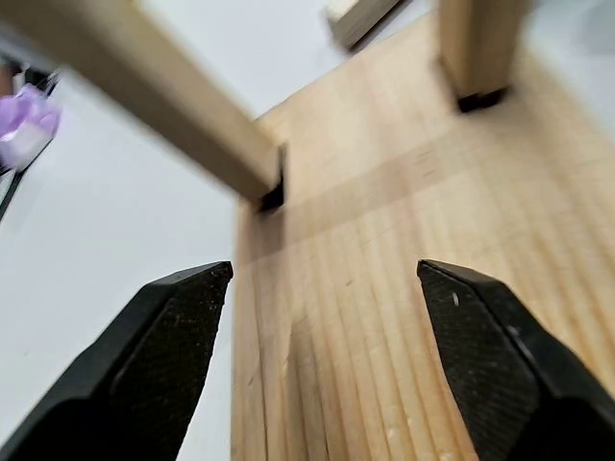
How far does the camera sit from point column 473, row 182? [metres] 0.116 m.
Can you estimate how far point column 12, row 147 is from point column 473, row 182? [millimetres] 660 mm.
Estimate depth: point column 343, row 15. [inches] 7.6 in.
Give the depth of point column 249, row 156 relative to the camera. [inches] 5.6 in.
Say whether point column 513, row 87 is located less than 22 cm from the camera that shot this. Yes.
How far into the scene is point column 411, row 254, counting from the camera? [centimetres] 11.6 cm.
